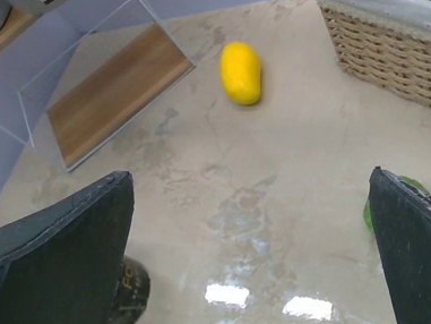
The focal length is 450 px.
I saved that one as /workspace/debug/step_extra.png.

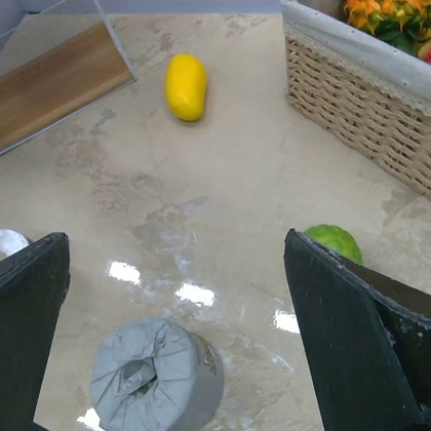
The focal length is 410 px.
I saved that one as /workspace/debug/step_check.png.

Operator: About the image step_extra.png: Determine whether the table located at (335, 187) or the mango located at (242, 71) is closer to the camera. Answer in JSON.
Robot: {"estimate": "table"}
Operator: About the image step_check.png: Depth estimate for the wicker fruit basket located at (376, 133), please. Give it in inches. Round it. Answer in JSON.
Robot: {"estimate_in": 19}
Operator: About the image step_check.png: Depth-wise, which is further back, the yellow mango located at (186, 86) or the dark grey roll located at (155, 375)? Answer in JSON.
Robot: {"estimate": "yellow mango"}
